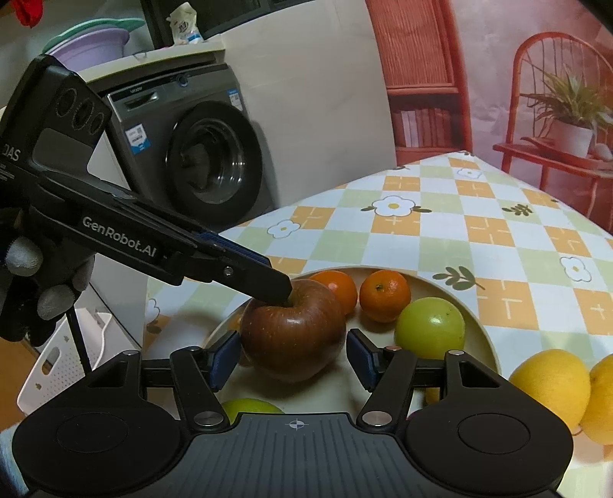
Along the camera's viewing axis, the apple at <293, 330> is 0.135 m out.
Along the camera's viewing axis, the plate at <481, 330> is 0.146 m out.
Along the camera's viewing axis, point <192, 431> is 0.053 m out.
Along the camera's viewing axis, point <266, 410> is 0.128 m out.
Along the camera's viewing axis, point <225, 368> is 0.113 m out.
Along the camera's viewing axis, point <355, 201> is 0.365 m out.
